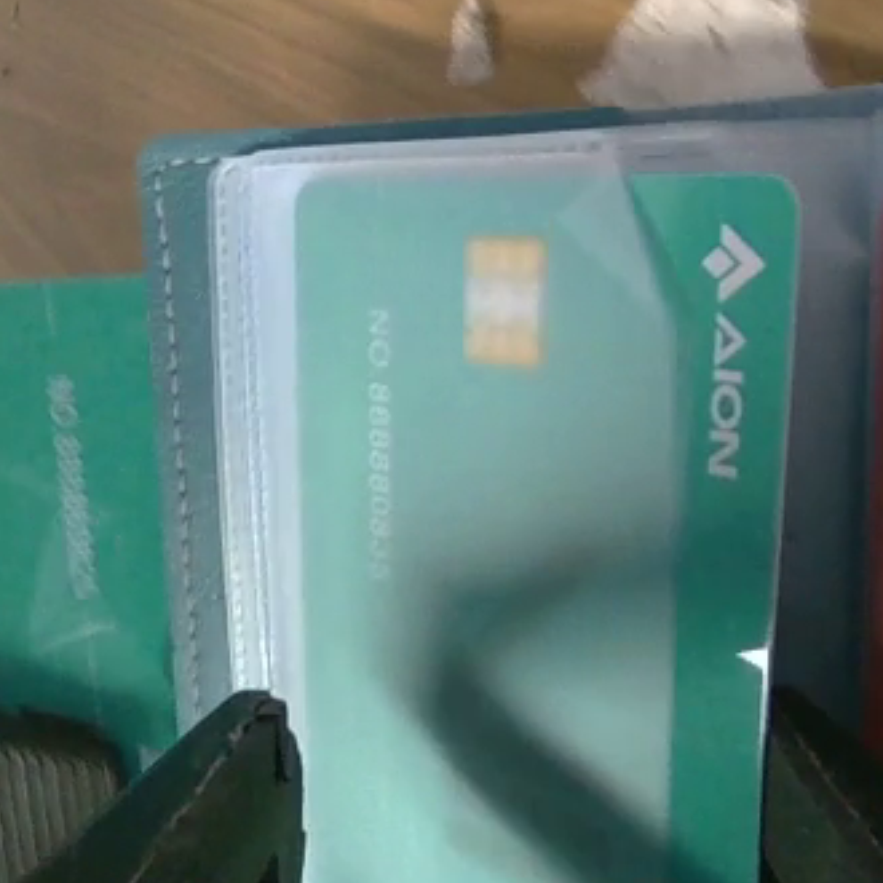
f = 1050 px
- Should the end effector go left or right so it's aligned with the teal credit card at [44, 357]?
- left
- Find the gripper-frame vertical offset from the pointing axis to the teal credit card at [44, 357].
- up by 2.1 cm
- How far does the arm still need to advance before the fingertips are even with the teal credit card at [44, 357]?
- 3.9 cm
